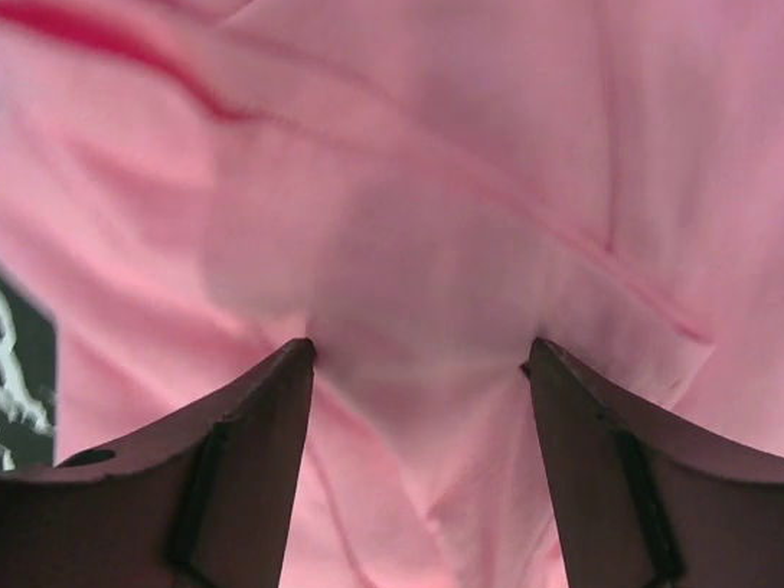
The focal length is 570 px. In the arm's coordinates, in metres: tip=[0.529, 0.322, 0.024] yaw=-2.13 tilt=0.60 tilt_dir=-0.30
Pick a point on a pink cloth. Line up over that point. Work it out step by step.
Pink cloth: at (422, 150)
Going straight down, the gripper lands at: (422, 348)
Error right in the image ≈ 0.001 m
Error up in the image ≈ 0.053 m
Image right, in the arm's axes = (cos(yaw), sin(yaw)) = (cos(-2.13), sin(-2.13)) = (-0.531, -0.848)
Image up, in the arm's axes = (-sin(yaw), cos(yaw)) = (0.848, -0.531)
Move = error right × image right + error up × image up = 0.001 × (-0.531, -0.848) + 0.053 × (0.848, -0.531) = (0.044, -0.029) m
Goal = tip + move = (0.529, 0.322) + (0.044, -0.029) = (0.573, 0.293) m
Length of the move = √(0.044² + (-0.029)²) = 0.053 m
Already lined up (within 0.02 m)? 0.053 ≥ 0.02, so no
